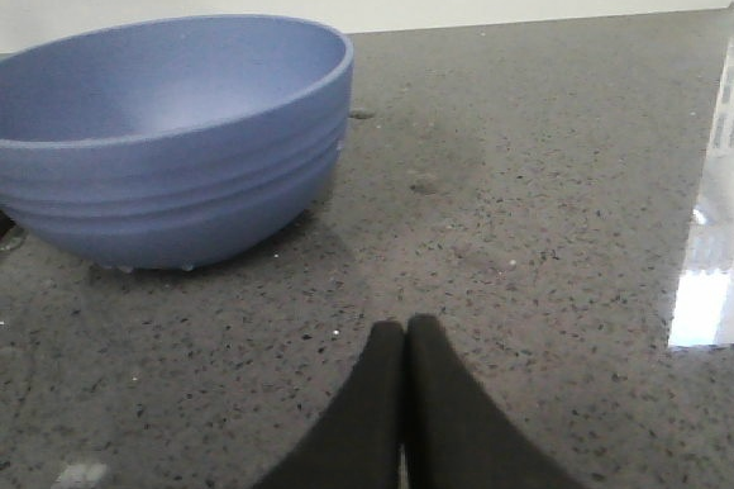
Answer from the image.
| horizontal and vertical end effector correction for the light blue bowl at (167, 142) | left: 7.0 cm / up: 2.2 cm |
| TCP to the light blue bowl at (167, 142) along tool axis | 7.7 cm |
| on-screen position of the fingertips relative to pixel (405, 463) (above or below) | above |
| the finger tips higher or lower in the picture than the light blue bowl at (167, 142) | lower |
